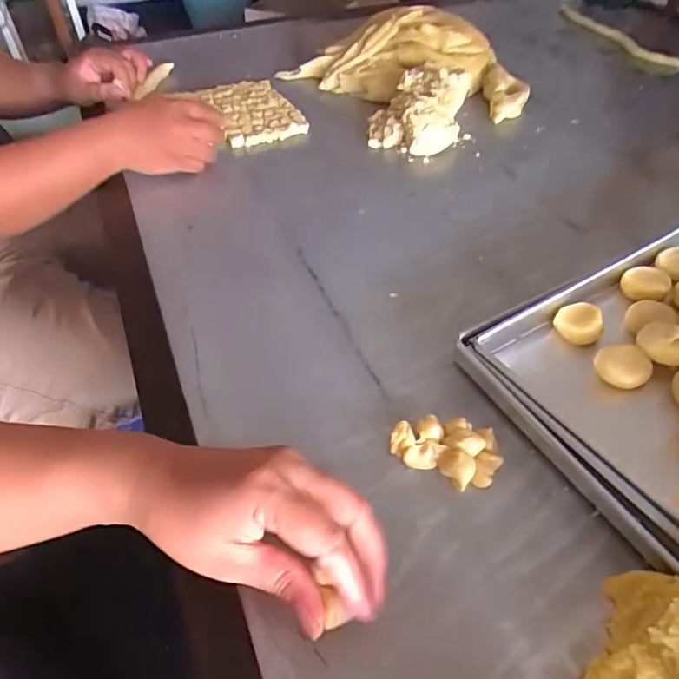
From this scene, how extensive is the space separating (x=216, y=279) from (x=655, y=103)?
0.75 metres

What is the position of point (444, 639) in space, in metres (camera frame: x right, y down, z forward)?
(0.064, 0.182, 0.309)

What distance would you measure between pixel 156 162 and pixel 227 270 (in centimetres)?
20.8

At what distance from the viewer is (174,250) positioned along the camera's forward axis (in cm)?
54.2

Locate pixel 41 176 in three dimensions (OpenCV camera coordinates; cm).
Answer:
(-30.6, -16.7, 52.2)

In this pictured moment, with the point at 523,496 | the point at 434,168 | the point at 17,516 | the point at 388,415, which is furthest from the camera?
the point at 434,168

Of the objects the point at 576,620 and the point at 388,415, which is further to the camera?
the point at 388,415

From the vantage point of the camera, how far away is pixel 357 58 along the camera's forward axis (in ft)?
2.74

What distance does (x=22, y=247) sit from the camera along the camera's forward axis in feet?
2.42

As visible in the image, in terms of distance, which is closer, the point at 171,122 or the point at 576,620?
the point at 576,620

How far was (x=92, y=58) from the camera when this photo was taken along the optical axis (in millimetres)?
671

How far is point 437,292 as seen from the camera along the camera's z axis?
19.78 inches

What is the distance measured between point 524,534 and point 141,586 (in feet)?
1.00

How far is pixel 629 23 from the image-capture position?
1149 mm

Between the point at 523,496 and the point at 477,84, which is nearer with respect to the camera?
the point at 523,496

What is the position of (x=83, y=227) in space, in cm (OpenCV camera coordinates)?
(-34.7, -15.3, 69.0)

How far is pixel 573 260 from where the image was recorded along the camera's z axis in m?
0.56

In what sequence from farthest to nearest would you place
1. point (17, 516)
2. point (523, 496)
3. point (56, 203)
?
point (56, 203)
point (523, 496)
point (17, 516)

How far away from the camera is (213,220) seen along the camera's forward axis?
0.60 m

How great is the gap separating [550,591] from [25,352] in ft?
1.98

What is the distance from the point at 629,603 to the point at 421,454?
15.4 centimetres

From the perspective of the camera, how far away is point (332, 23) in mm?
1087

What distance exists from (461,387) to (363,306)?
13.0 centimetres
